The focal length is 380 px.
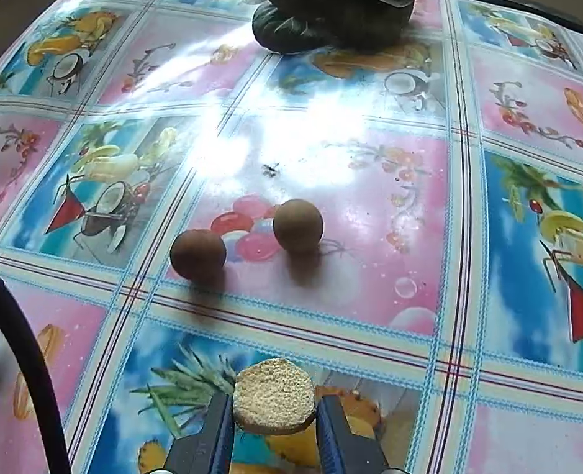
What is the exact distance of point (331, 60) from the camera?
280 millimetres

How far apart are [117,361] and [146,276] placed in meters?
0.045

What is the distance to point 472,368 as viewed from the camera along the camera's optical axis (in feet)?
0.452

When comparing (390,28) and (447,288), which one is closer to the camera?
(447,288)

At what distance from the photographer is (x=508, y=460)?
11.4 centimetres

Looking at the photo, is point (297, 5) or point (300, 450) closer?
point (300, 450)

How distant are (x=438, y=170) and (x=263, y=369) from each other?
5.74 inches

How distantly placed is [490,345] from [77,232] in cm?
22.8

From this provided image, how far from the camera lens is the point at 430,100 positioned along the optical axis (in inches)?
9.36

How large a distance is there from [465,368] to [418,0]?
39.4 centimetres

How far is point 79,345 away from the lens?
6.42 inches

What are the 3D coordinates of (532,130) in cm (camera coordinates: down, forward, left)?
(-8.0, 21.8, -16.3)

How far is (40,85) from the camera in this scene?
11.37 inches

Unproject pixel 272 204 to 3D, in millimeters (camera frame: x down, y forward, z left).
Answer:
(-17, 195, 9)

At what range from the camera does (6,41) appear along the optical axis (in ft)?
3.995

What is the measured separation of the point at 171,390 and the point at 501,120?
254 millimetres

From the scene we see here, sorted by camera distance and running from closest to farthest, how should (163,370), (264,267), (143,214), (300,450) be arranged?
(300,450), (163,370), (264,267), (143,214)

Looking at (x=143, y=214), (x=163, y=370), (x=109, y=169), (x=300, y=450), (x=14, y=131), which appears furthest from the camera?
(x=14, y=131)

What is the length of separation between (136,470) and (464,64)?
0.345 metres

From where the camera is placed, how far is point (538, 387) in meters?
0.128

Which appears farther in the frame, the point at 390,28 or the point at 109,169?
the point at 390,28

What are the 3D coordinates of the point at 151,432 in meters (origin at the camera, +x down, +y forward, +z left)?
(0.080, 0.137, 0.058)

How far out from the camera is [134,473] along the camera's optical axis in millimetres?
126
